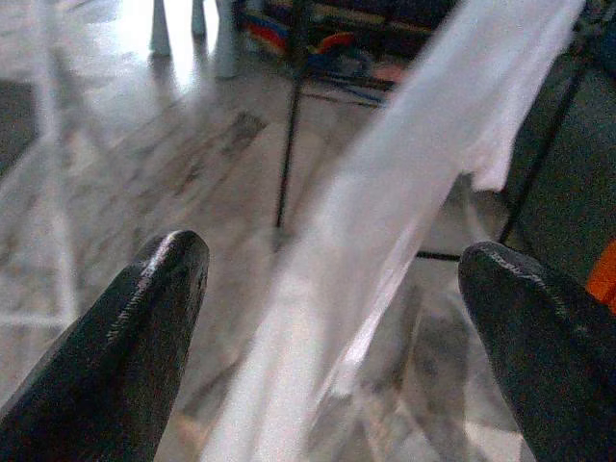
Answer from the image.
What depth does the camera see the spot at <292, 215> at? Round it.
Approx. 38 inches

What's the range from the camera to the spot at <21, 346>? Round it.
Approx. 27 inches

Of the two, the spot at <21, 176> and the spot at <499, 434>, which one is farther back?
The spot at <499, 434>

